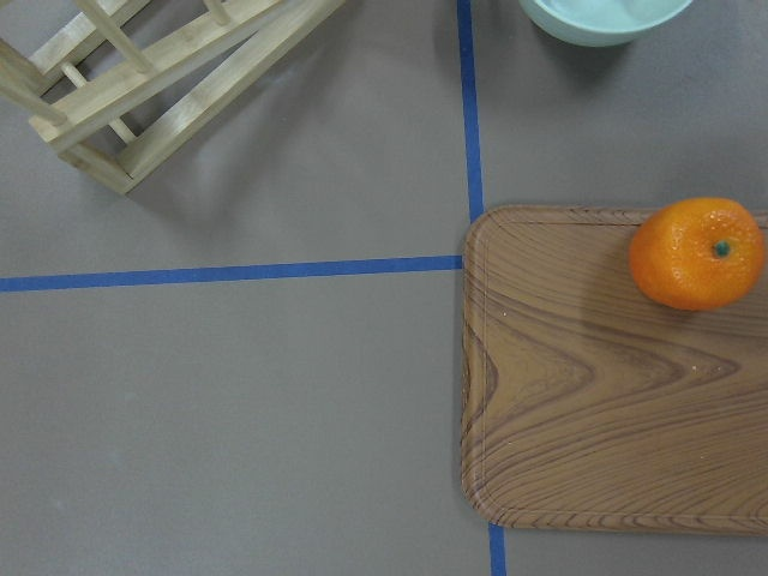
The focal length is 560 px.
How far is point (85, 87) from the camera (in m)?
0.320
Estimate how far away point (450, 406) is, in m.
0.386
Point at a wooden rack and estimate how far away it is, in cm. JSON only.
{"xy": [157, 72], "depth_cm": 32.9}
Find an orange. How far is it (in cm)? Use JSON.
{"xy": [697, 255], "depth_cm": 33.4}
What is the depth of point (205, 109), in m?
0.394
